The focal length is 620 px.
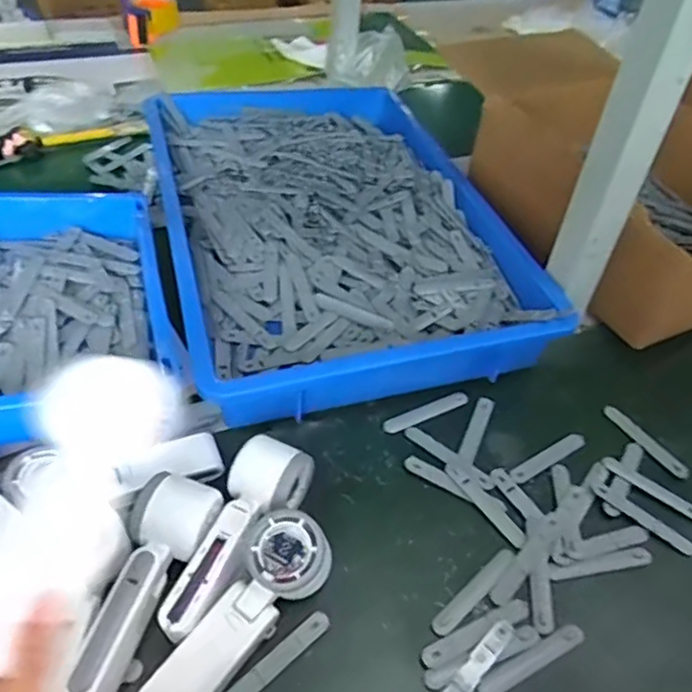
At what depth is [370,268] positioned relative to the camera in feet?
2.326

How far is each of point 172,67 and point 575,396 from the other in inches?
38.94

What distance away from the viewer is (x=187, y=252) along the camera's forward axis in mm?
644

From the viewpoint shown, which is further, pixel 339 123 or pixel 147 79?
pixel 147 79

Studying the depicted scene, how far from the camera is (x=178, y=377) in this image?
521 mm

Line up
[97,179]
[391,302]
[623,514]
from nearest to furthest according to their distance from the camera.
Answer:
[623,514] → [391,302] → [97,179]

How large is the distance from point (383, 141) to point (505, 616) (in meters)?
0.626

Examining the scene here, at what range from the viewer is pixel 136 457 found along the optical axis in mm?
498

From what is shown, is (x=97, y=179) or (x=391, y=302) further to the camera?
(x=97, y=179)

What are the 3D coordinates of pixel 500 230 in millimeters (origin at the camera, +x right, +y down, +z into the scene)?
(179, -134, 715)

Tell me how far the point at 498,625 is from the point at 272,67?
1071mm

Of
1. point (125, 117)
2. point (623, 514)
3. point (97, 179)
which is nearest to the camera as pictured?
point (623, 514)

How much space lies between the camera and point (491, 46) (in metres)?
0.800

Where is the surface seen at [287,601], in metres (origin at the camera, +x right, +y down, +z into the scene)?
(-0.045, 0.197, 0.478)

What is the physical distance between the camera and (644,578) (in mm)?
523

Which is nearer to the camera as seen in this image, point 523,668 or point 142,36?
point 523,668

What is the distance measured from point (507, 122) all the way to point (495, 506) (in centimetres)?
49.7

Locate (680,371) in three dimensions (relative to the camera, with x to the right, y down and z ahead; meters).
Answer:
(0.366, 0.028, 0.672)

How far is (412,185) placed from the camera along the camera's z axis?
0.783 metres

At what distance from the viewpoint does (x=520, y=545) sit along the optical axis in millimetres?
527

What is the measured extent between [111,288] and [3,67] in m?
0.703

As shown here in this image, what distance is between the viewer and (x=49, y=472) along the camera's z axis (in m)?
0.464

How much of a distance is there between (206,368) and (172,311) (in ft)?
0.281
